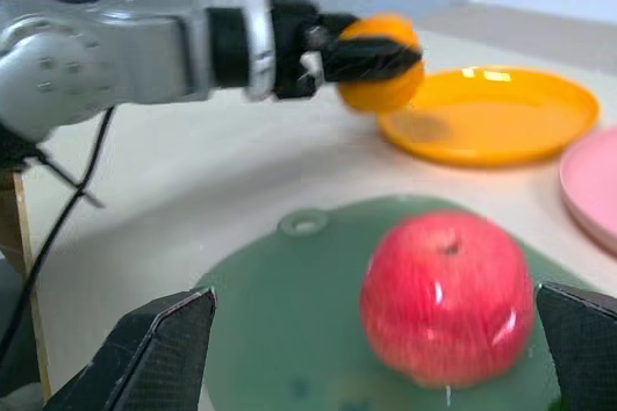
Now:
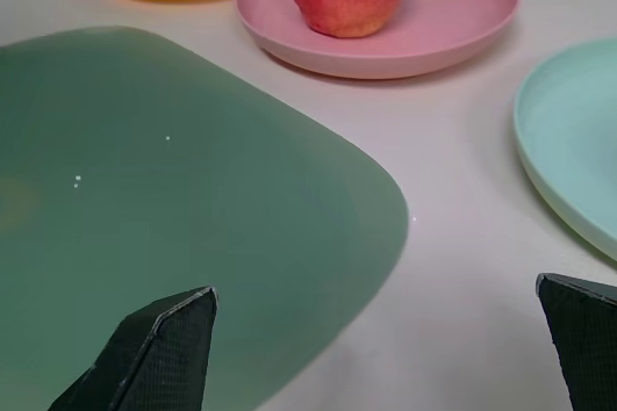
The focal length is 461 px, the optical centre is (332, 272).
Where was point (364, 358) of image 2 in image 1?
out of view
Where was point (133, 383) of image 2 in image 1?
on the gripper
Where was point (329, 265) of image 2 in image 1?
out of view
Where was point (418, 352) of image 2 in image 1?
out of view
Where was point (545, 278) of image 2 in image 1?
on the gripper
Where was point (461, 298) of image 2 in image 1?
out of view
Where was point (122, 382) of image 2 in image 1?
on the gripper
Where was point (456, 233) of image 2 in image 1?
out of view
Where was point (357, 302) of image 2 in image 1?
out of view
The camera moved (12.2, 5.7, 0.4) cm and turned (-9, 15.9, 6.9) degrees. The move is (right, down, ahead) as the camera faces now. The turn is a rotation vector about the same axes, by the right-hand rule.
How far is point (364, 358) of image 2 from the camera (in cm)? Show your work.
Match in image 1: out of view, so can't triangulate
Depth by eye ≈ 17.0 cm
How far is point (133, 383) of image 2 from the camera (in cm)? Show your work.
Match in image 1: it moves with the camera, so can't triangulate
Depth by eye ≈ 6.3 cm
